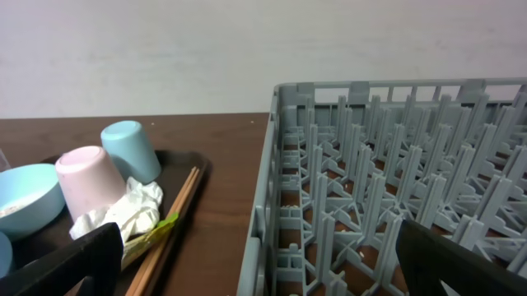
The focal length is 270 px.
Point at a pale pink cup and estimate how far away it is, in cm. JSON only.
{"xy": [90, 179], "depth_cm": 30.7}
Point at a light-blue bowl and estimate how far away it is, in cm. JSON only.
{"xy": [30, 187], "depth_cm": 38.1}
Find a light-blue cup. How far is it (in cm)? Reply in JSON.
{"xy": [127, 145], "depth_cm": 37.0}
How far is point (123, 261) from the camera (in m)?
0.089
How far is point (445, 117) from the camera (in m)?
0.422
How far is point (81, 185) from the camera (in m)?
0.305
